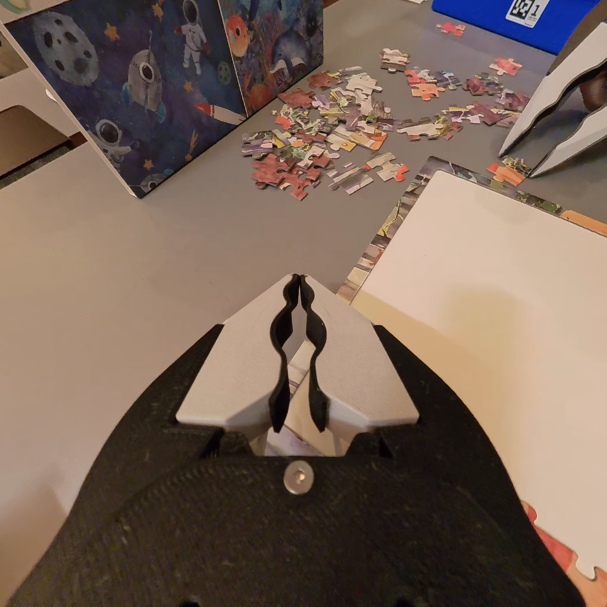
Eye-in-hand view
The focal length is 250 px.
camera range to the blue box seen at (492, 20) = 0.368 m.
viewer distance to pixel (3, 101) = 0.286 m.
pixel (555, 95) z distance from camera = 0.224 m.
distance camera to pixel (422, 289) = 0.197 m.
pixel (422, 323) range from camera = 0.185 m.
pixel (258, 340) compared to pixel (109, 316), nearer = Pixel (258, 340).
pixel (25, 502) depth value = 0.138 m.
